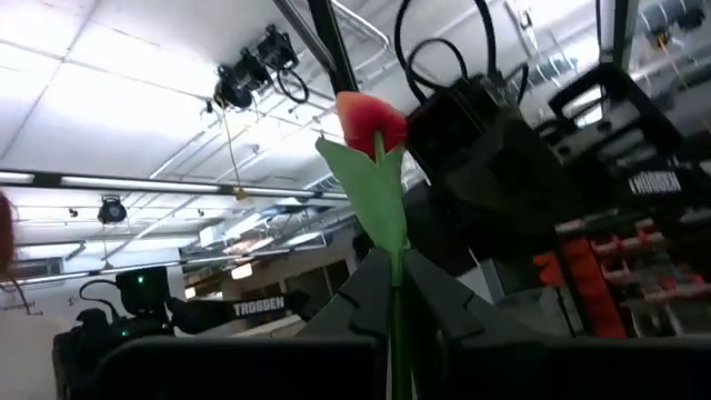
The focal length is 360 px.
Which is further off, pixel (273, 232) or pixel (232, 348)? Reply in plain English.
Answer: It's pixel (273, 232).
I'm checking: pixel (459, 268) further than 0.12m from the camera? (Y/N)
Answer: Y
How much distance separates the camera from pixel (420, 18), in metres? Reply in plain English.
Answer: Looks like 2.82m.
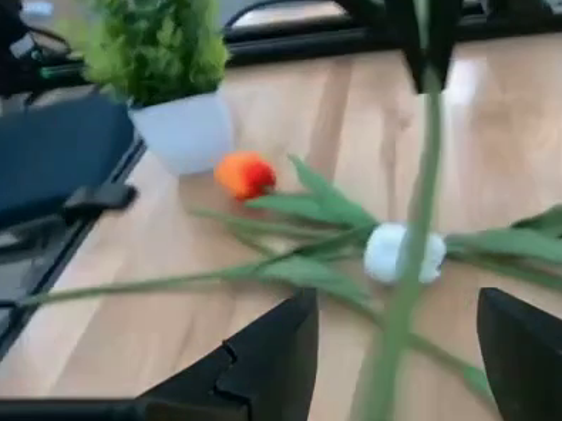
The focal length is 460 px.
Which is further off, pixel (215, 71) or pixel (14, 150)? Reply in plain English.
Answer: It's pixel (14, 150).
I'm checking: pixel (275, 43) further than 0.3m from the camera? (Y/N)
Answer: Y
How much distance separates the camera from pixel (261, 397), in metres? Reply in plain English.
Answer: Looks like 0.06m.
